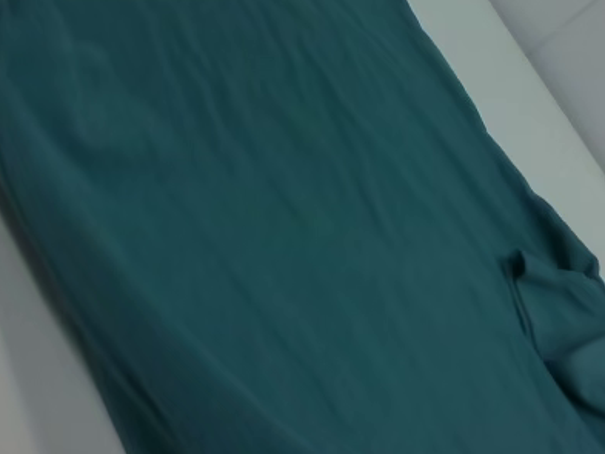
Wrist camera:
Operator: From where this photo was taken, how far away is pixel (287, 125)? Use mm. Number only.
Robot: 455
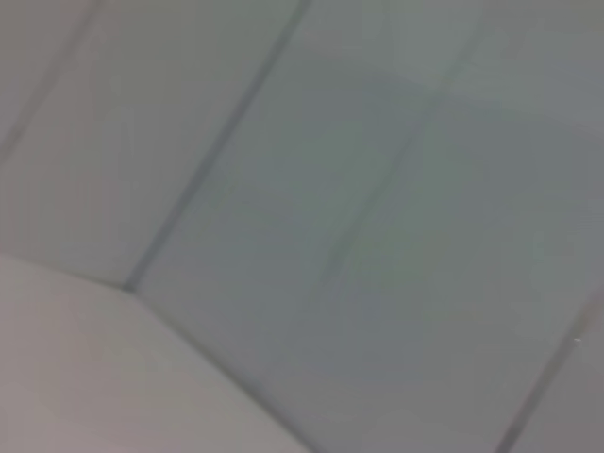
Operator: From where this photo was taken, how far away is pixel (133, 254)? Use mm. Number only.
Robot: 1195
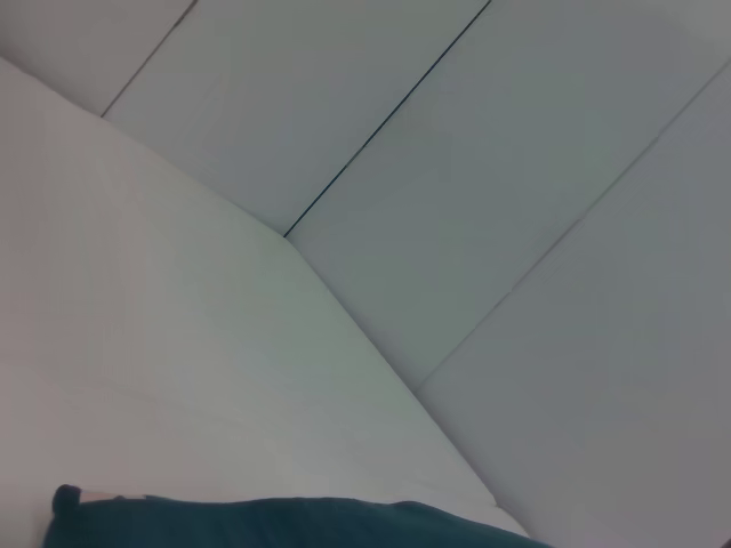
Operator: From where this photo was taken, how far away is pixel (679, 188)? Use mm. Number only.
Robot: 872
